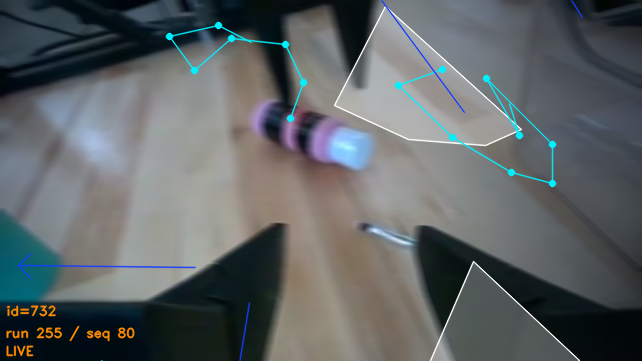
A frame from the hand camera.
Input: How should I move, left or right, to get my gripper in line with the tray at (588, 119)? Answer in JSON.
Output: {"estimate": "right"}
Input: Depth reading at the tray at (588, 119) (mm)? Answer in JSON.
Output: {"estimate_mm": 232}
